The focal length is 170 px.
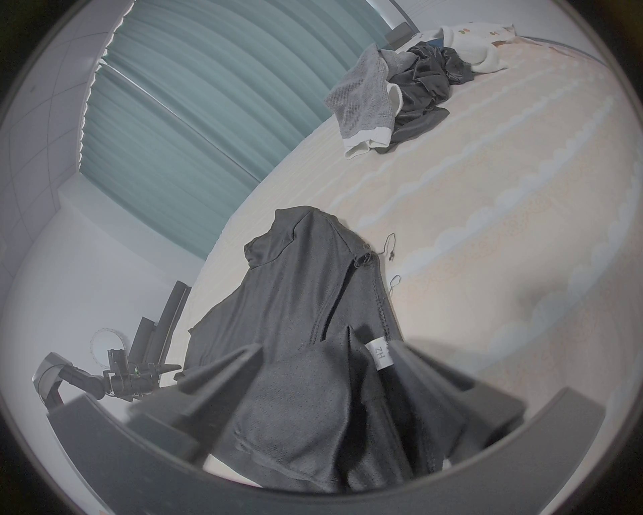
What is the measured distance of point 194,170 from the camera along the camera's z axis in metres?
1.31

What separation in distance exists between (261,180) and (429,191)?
161.2 cm

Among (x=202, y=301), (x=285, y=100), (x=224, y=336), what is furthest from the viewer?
(x=285, y=100)

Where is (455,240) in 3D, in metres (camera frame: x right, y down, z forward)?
(0.098, -0.013, 0.107)

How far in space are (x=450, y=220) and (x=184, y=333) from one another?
89.8 cm

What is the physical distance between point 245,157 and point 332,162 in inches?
51.38

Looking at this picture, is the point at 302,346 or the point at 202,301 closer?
the point at 302,346

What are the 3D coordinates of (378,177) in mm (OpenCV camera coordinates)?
(76, -107, 212)

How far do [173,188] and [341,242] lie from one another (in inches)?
83.44

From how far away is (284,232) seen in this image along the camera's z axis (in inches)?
11.64

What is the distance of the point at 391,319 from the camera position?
0.11 meters

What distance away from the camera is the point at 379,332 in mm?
112

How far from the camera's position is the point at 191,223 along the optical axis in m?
1.77

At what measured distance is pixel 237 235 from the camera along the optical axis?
2.319ft

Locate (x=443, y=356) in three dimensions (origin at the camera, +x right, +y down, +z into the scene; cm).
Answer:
(7.1, 5.7, 7.9)

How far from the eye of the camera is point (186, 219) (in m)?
1.71

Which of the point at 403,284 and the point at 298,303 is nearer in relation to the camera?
the point at 403,284

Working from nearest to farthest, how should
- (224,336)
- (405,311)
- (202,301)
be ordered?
(405,311), (224,336), (202,301)

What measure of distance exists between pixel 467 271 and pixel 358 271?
0.281 ft

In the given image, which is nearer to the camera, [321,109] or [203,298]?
[203,298]

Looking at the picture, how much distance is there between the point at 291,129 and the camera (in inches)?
44.82

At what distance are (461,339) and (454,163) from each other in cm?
16.2

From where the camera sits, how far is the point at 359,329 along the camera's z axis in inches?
4.88
